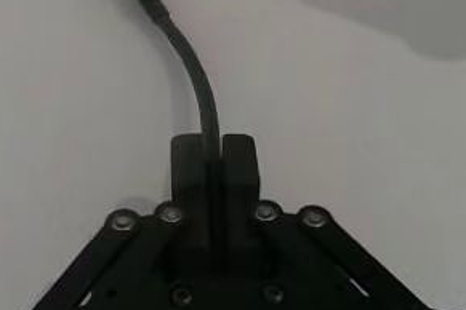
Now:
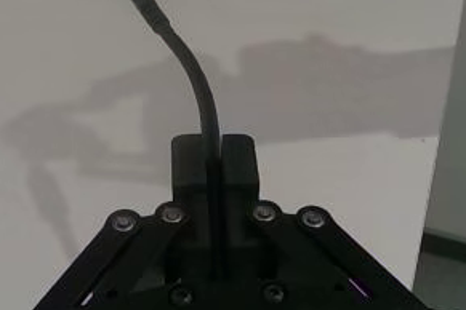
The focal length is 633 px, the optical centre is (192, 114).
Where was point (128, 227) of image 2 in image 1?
on the gripper
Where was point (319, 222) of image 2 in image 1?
on the gripper
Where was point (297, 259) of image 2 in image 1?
on the gripper
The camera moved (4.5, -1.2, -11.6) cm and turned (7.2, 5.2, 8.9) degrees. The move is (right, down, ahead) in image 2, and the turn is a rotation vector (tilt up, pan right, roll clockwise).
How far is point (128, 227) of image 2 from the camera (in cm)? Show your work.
Same point in image 1: it moves with the camera, so can't triangulate
Depth ≈ 14.7 cm
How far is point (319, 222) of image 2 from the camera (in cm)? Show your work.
Same point in image 1: it moves with the camera, so can't triangulate
Depth ≈ 14.8 cm
